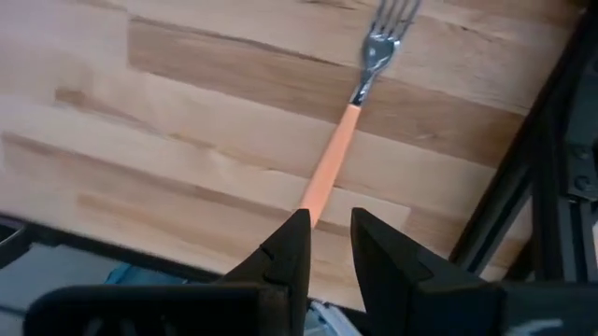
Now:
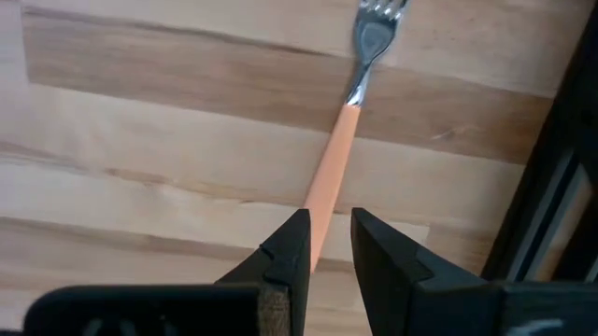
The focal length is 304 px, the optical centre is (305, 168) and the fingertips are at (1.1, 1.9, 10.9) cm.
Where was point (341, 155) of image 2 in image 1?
[342, 144]
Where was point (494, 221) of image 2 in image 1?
[466, 211]
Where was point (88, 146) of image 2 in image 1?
[161, 115]
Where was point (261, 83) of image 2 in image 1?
[287, 82]
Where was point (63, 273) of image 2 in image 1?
[137, 206]
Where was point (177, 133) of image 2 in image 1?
[222, 112]
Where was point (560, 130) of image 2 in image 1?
[525, 143]
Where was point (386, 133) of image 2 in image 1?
[380, 130]
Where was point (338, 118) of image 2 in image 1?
[343, 114]
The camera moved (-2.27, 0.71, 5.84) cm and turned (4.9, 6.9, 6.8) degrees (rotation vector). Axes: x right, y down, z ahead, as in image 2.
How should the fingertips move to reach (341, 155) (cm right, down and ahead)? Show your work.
Match in image 1: (342, 144)
Lens distortion: small
With the camera's turn undone = (342, 144) rotated by (-4.9, -6.9, -6.8) degrees = (304, 168)
Shift in x = 304 - 341 = -37 px
Pixels from centre = 304 - 305 = -1 px
Depth = (focal length * move right - pixels from centre * move ahead) / shift = (304 * (-2.27) - (-1) * 5.84) / (-37) = (-690.08 - (-5.84)) / (-37) = -684.24 / (-37) = 18.5 cm
Right of the camera = (x - centre x) * depth / focal length = (341 - 305) * 18.5 / 304 = 2.2 cm
Down from the camera = (y - centre y) * depth / focal length = (155 - 168) * 18.5 / 304 = -0.8 cm
From the fingertips = (right, down, depth) - fingertips = (2.2, -0.8, 18.5) - (1.1, 1.9, 10.9) = (1.1, -2.7, 7.6) cm
Would the fingertips close on that exact spot? no
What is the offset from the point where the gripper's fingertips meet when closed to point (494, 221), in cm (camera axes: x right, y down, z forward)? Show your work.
Match in image 1: (466, 211)
Lens distortion: small
With the camera's turn undone = (466, 211) rotated by (-4.9, -6.9, -6.8) degrees = (429, 218)
Shift in x = 429 - 494 = -65 px
Pixels from centre = 429 - 305 = 124 px
Depth = (focal length * move right - pixels from centre * move ahead) / shift = (304 * (-2.27) - 124 * 5.84) / (-65) = (-690.08 - 724.16) / (-65) = -1414.24 / (-65) = 21.8 cm
Right of the camera ≈ 13.8 cm
Down from the camera ≈ 3.8 cm
From the fingertips = (right, down, depth) - fingertips = (13.8, 3.8, 21.8) - (1.1, 1.9, 10.9) = (12.7, 1.9, 10.9) cm
Would the fingertips close on that exact spot? no
